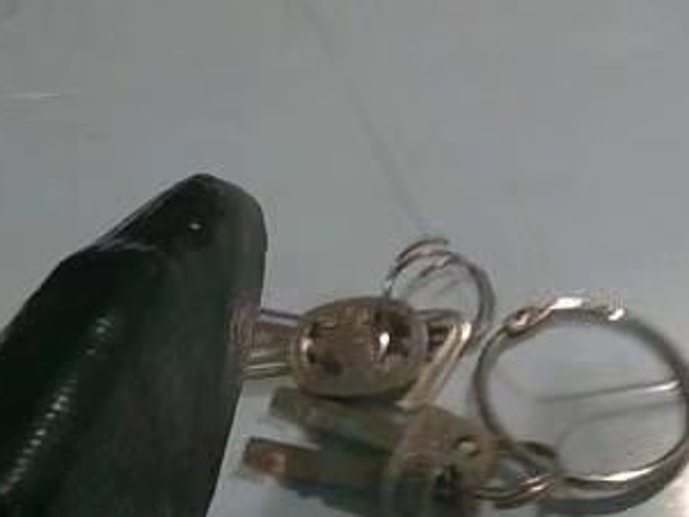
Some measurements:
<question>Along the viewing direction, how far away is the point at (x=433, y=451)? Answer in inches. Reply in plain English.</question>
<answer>In this image, the depth of the point at (x=433, y=451) is roughly 6.3in.</answer>
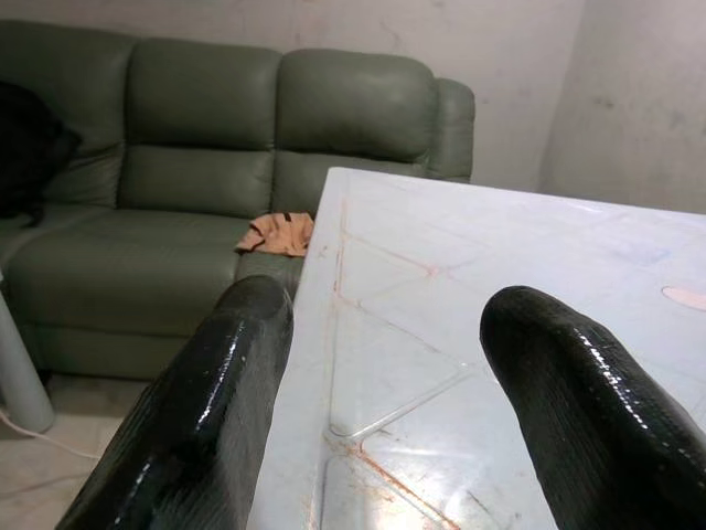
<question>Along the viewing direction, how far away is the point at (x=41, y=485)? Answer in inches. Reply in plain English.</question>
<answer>In this image, the depth of the point at (x=41, y=485) is roughly 36.9in.</answer>
